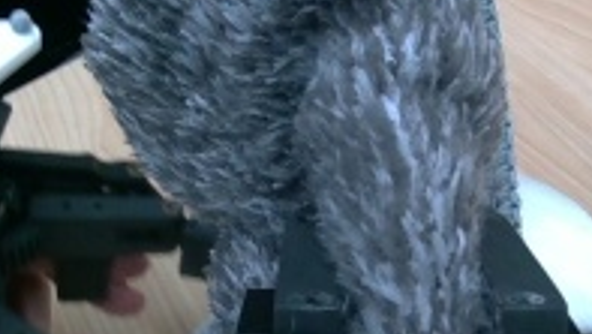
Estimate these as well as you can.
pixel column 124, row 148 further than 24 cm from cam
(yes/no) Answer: Yes
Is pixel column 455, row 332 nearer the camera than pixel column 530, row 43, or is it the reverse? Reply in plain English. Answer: Pixel column 455, row 332, by the look of it.
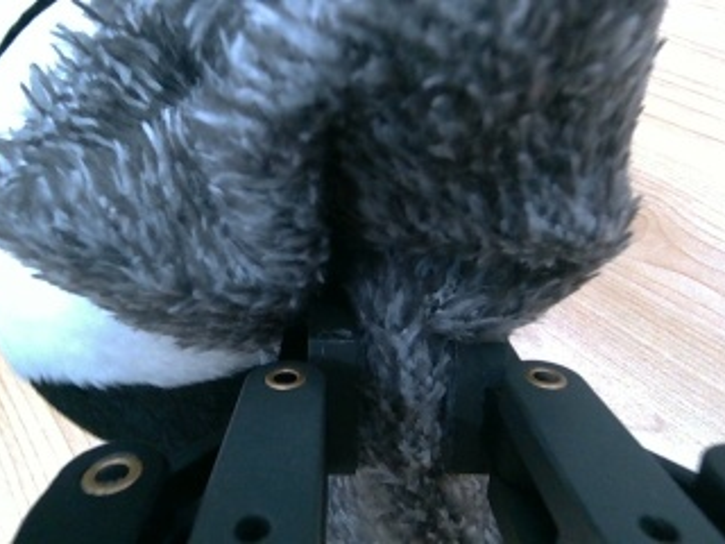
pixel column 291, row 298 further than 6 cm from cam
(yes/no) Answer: Yes
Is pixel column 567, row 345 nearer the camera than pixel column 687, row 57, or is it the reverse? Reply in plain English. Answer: Pixel column 567, row 345, by the look of it.
